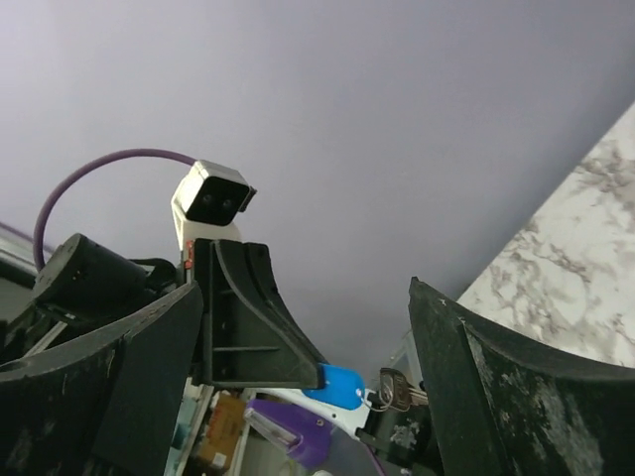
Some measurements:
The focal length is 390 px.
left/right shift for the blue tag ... Right 2.0 cm.
